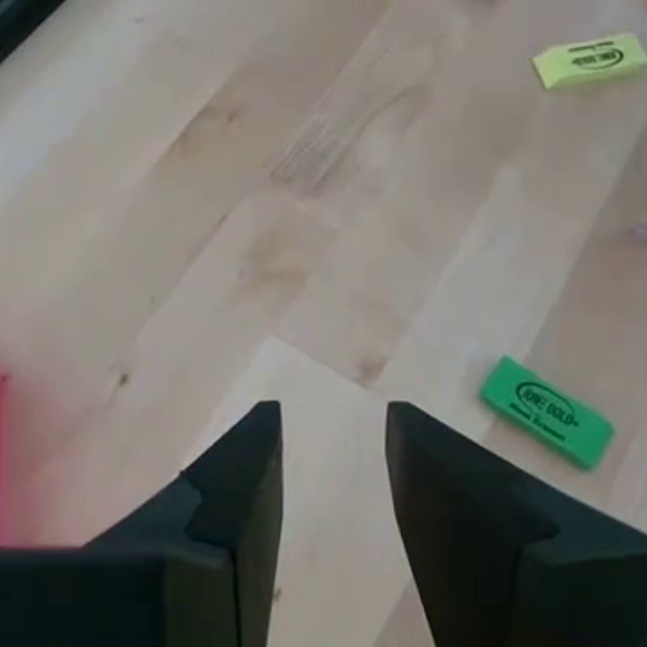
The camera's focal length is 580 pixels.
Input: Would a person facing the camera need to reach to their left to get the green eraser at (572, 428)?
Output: Yes.
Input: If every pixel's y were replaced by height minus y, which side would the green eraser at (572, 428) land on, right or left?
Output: Right.
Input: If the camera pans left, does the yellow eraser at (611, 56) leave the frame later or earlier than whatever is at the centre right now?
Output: Earlier.
